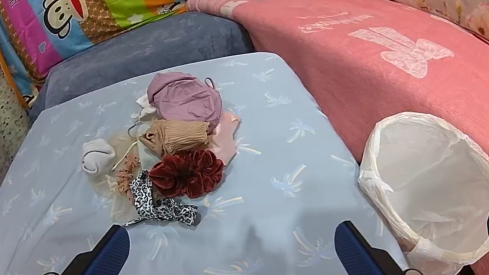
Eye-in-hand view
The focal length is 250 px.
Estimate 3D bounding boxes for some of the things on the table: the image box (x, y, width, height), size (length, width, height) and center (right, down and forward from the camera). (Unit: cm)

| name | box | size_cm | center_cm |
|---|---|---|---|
| leopard print fabric scrunchie | [122, 170, 78, 56] | [8.8, 6.0, 4.2] | [-9.4, 7.4, 27.0] |

